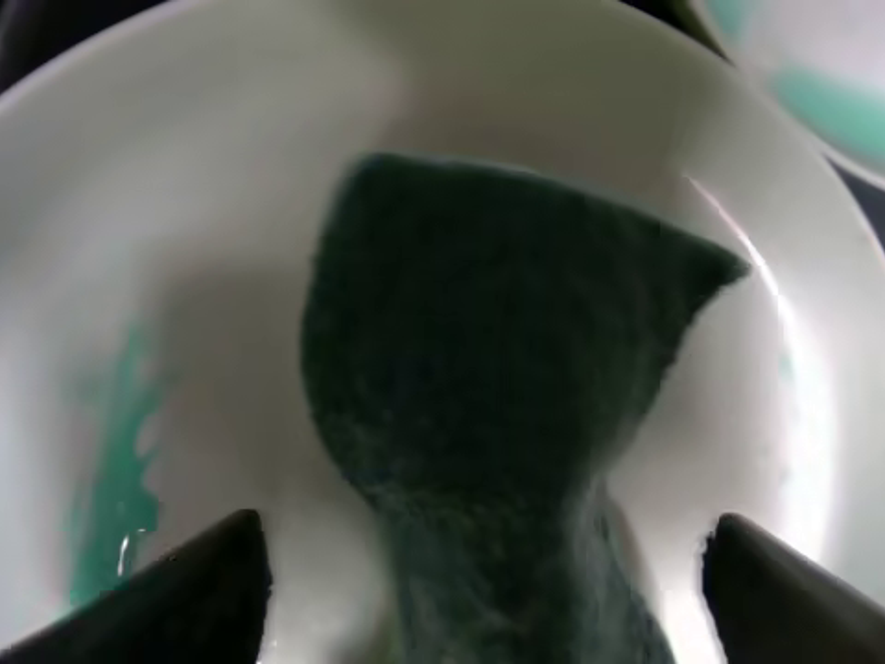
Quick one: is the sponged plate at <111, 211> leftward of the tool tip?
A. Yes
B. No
A
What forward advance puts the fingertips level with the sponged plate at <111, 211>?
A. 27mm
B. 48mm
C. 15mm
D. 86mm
C
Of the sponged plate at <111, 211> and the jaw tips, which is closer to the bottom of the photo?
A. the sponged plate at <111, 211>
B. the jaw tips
B
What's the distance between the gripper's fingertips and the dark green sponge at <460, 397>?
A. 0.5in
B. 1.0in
B
